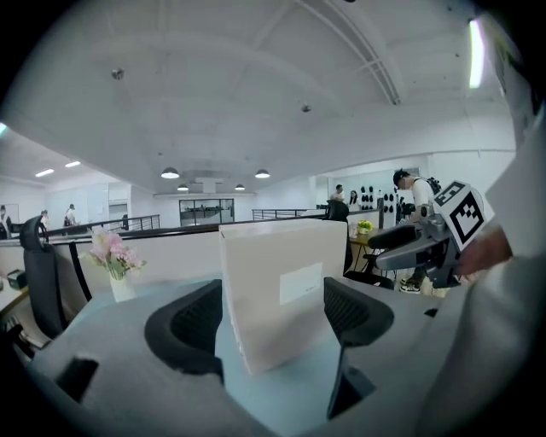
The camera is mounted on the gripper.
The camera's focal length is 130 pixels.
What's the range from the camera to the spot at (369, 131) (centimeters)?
Roughly 231.6cm.
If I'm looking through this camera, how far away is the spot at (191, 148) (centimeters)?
The spot at (191, 148) sits about 383.1cm away.
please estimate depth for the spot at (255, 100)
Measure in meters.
I'd say 2.344m.
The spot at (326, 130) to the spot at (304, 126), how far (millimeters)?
About 662mm.
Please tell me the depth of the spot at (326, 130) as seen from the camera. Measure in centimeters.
324.1cm.
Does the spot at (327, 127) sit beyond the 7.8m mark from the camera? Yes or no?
no
